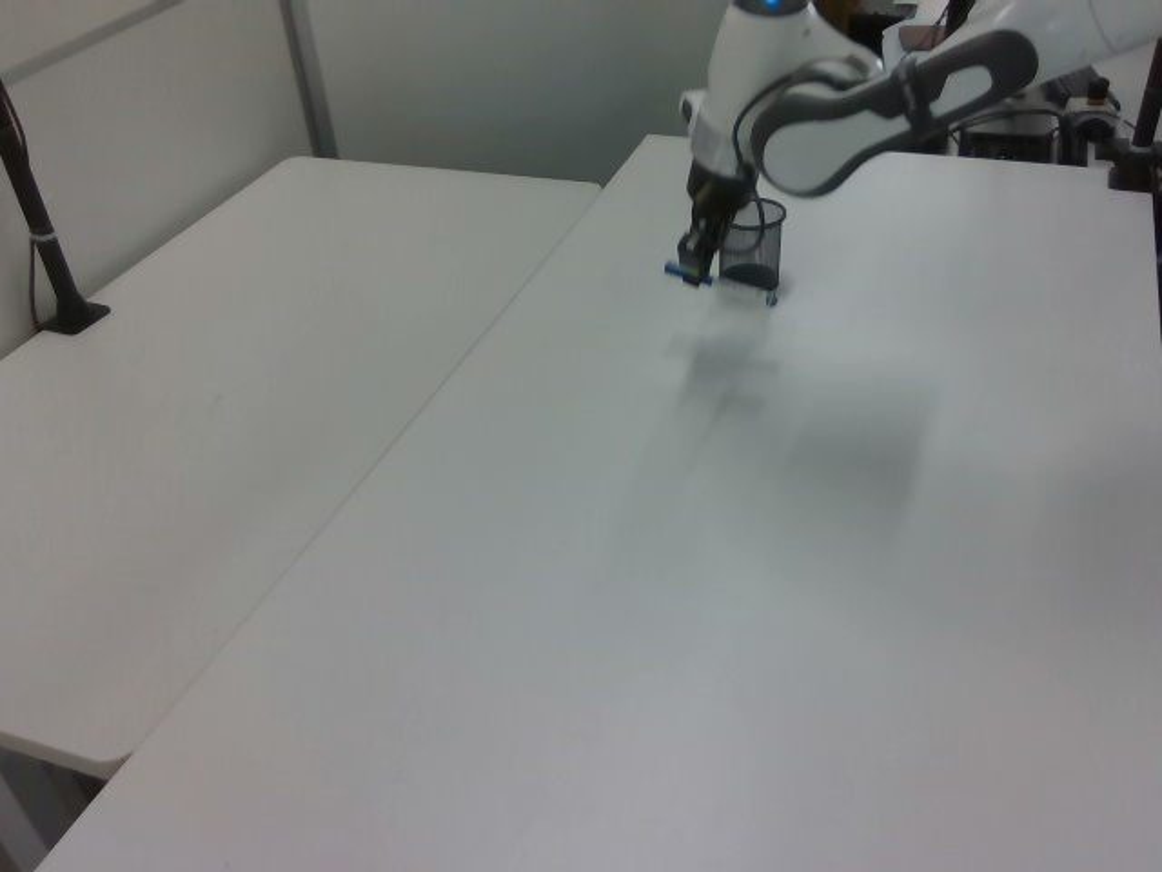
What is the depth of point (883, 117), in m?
0.969
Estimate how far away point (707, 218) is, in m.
1.216
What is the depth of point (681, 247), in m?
1.226
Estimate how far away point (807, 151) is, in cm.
100.4
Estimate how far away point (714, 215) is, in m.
1.215
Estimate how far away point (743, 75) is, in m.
1.074
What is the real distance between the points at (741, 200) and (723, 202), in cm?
2.1
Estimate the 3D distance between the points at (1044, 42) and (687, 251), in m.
0.430
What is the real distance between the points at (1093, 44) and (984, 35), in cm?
8.8
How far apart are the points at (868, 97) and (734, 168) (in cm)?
20.9
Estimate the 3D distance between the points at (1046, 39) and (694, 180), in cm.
39.3
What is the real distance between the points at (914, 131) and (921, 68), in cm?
5.4
